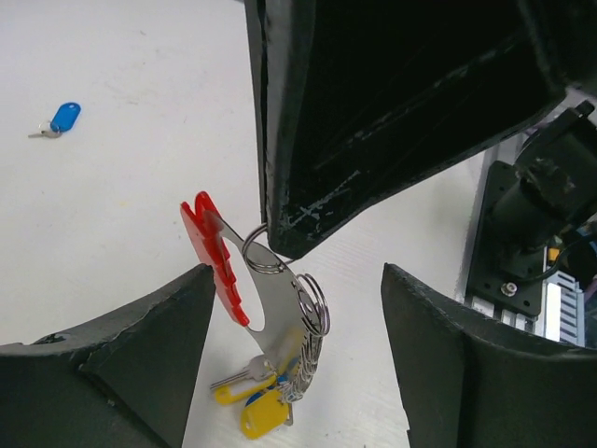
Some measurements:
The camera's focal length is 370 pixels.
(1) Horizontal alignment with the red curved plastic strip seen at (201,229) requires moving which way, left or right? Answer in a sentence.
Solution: Relative to the end effector, the red curved plastic strip seen at (201,229) falls on the left.
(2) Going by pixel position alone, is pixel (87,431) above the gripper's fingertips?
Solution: No.
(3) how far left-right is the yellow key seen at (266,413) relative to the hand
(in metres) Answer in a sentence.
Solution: The side offset from the fingertips to the yellow key seen at (266,413) works out to 0.023 metres left.
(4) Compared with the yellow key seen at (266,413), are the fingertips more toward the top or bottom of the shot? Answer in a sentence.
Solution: The fingertips are closer to the top edge than the yellow key seen at (266,413).
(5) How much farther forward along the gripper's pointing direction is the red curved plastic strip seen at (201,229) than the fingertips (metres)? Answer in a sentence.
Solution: Counting only the direction the gripper points, the red curved plastic strip seen at (201,229) is ahead of the jaw tips by 0.027 metres.
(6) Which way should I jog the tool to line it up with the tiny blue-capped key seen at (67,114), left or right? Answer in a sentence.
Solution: With the gripper as reference, the tiny blue-capped key seen at (67,114) sits to the left.
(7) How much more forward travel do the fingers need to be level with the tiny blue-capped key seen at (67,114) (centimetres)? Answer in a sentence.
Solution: The approach-axis offset between the TCP and the tiny blue-capped key seen at (67,114) is 27.1 centimetres.
